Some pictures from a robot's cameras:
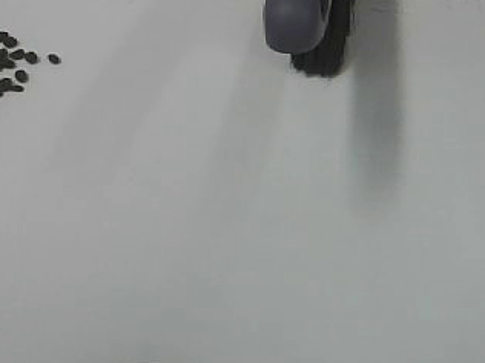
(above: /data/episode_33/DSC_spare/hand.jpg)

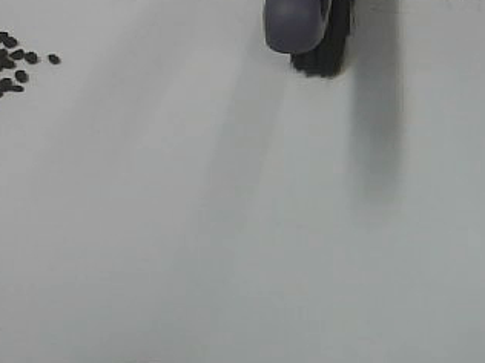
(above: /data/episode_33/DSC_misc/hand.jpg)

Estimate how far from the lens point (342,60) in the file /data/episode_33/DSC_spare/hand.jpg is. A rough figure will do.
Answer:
The z-distance from the camera to point (342,60) in the file /data/episode_33/DSC_spare/hand.jpg is 21 in.
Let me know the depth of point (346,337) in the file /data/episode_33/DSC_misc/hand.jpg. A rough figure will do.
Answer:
The camera sees point (346,337) in the file /data/episode_33/DSC_misc/hand.jpg at a depth of 15 in.
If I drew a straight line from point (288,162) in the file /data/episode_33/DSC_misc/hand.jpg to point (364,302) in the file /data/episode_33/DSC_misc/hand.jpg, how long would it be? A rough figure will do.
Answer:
Measured point to point, point (288,162) in the file /data/episode_33/DSC_misc/hand.jpg and point (364,302) in the file /data/episode_33/DSC_misc/hand.jpg are 4 in apart.
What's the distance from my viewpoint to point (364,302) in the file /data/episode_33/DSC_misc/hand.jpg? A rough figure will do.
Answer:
The estimated depth of point (364,302) in the file /data/episode_33/DSC_misc/hand.jpg from the camera is 16 in.
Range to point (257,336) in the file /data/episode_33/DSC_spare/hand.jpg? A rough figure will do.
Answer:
The camera sees point (257,336) in the file /data/episode_33/DSC_spare/hand.jpg at a depth of 15 in.
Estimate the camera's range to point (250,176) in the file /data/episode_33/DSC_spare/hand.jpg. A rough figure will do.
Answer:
The estimated depth of point (250,176) in the file /data/episode_33/DSC_spare/hand.jpg from the camera is 18 in.
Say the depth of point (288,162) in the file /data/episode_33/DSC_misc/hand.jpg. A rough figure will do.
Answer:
Looking through the camera, point (288,162) in the file /data/episode_33/DSC_misc/hand.jpg is about 18 in away.
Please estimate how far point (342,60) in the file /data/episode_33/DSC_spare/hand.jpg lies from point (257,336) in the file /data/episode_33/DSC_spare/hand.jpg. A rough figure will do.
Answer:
A straight line from point (342,60) in the file /data/episode_33/DSC_spare/hand.jpg to point (257,336) in the file /data/episode_33/DSC_spare/hand.jpg would be 9 in long.
